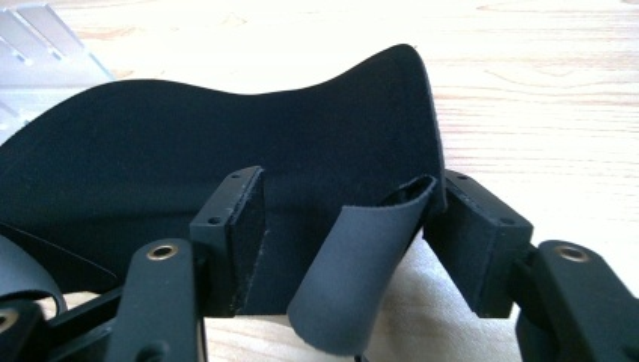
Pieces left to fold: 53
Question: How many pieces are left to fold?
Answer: There are 53 pieces left to fold.

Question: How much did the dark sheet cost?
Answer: The photo can't show what it cost.

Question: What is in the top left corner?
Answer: A clear plastic object

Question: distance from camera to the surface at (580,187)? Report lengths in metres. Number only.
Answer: 0.131

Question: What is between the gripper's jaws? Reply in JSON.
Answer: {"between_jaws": "curled dark flap of material", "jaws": "open"}

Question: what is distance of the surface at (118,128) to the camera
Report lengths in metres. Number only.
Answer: 0.177

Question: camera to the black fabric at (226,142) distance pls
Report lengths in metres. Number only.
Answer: 0.177

